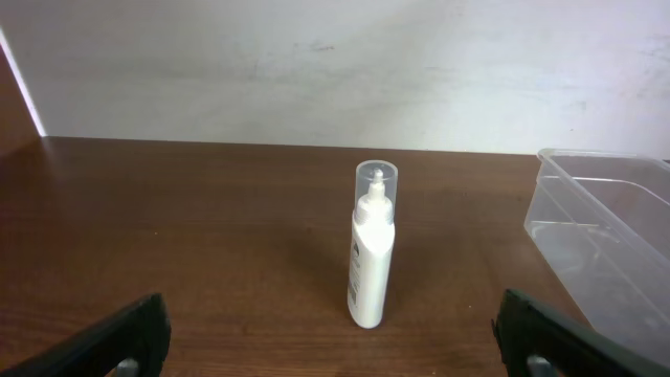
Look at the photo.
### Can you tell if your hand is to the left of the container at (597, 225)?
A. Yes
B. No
A

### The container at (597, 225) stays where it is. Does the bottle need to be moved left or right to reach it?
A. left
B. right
B

